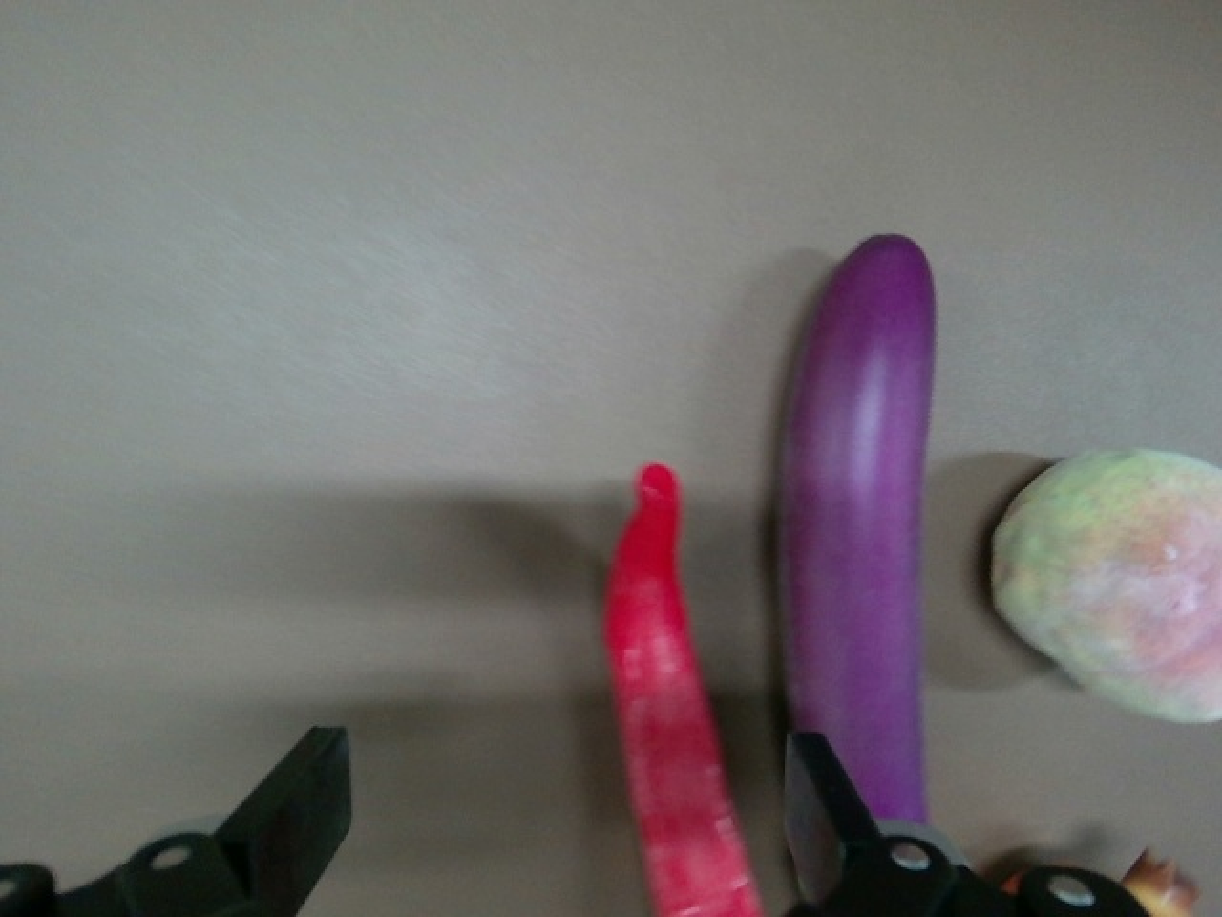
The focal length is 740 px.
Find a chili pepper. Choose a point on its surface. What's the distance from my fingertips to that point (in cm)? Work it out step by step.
Where the fingertips would meet: pixel (570, 746), depth ≈ 16.4 cm
Chili pepper: pixel (697, 868), depth ≈ 20.5 cm
Forward = object depth − fingertip depth = 20.5 − 16.4 = 4.1 cm
Right of the fingertips ≈ 3.3 cm
Down from the fingertips ≈ 5.0 cm
Straight-line distance = √(forward² + right² + down²) = √(4.1² + 3.3² + 5.0²) = 7.3 cm
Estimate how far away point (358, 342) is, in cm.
20.3
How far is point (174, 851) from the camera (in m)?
0.103
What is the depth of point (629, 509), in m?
0.221
